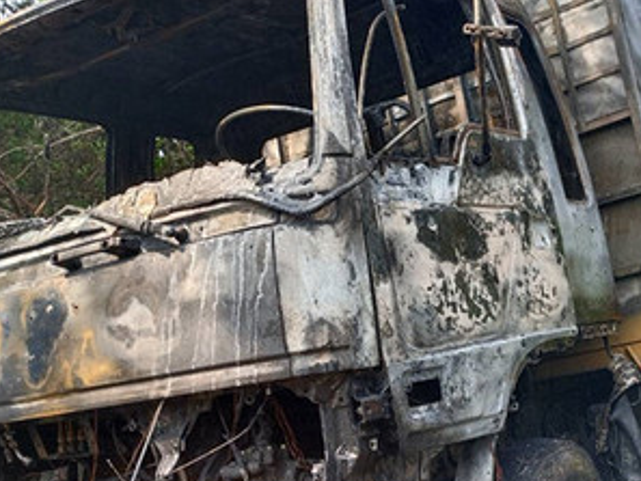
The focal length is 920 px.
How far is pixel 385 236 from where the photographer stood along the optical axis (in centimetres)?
251

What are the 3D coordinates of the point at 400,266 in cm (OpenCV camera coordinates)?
(22, 7, 253)

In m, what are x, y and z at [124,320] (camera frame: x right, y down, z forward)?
(-0.52, 0.22, 2.55)

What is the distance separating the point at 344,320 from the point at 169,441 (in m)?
0.64

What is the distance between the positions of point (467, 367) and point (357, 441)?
49 centimetres

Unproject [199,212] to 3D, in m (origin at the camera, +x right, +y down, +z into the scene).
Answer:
(-0.32, -0.07, 2.53)

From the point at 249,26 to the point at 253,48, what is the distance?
0.52 ft

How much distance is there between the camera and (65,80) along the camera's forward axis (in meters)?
3.86

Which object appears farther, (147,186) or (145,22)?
(145,22)

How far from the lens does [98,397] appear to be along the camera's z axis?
2578 mm

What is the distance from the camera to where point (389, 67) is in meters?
3.40

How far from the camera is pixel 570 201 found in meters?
3.62

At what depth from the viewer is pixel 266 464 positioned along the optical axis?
250 cm

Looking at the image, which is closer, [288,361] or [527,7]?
[288,361]

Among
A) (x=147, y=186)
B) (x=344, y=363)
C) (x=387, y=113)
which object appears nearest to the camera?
(x=344, y=363)

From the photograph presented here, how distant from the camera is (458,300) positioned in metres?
2.71

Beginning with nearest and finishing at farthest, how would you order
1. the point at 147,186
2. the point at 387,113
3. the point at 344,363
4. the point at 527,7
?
1. the point at 344,363
2. the point at 147,186
3. the point at 387,113
4. the point at 527,7

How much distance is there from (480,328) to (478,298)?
96 mm

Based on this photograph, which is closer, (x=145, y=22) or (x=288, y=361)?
(x=288, y=361)

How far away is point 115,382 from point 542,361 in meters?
1.60

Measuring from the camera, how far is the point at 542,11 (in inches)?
167

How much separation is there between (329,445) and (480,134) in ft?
4.13

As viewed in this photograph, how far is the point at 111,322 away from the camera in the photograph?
2.57 meters
